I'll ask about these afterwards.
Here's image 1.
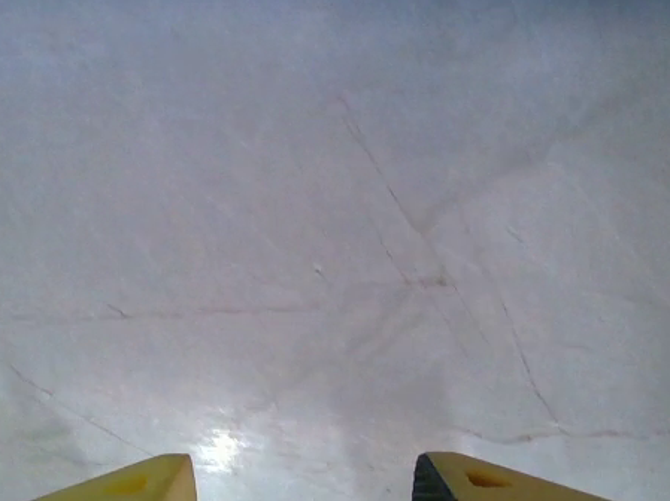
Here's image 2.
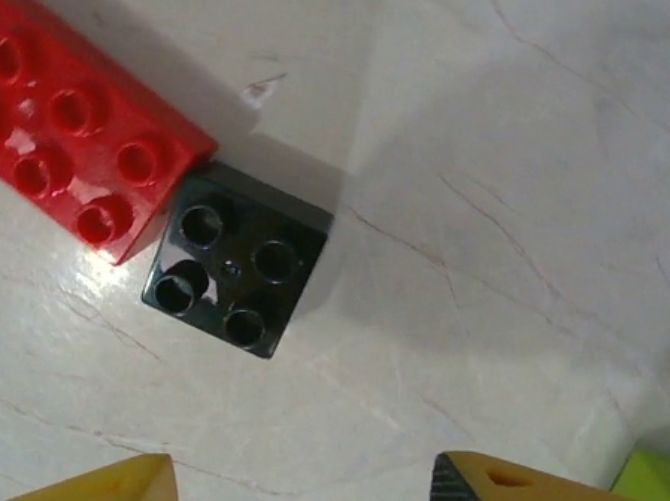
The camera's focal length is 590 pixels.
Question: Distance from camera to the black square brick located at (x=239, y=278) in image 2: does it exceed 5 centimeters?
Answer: Yes

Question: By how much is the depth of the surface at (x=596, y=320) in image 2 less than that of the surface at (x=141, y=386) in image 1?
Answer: 4.4 centimeters

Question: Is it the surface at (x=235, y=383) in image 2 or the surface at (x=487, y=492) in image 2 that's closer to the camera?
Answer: The surface at (x=487, y=492) in image 2

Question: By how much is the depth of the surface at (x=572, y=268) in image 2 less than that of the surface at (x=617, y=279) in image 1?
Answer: 2.8 centimeters

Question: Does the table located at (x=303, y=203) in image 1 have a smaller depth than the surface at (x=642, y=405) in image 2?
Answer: No

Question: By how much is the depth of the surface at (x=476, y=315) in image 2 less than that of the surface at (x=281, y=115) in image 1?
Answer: 2.1 centimeters

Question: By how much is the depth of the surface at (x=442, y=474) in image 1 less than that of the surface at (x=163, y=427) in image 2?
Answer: 7.5 centimeters

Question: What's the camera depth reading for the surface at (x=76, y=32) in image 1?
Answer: 16.0 centimeters

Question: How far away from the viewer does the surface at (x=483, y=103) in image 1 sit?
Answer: 15.7 centimeters

